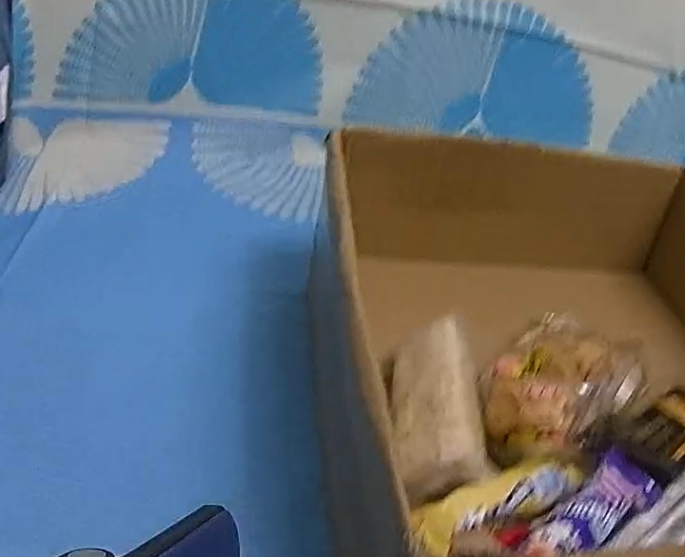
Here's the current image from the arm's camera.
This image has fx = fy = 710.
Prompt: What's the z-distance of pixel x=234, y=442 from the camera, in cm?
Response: 40.4 cm

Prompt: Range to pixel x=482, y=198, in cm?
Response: 50.6 cm

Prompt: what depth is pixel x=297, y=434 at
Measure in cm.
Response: 41.5 cm

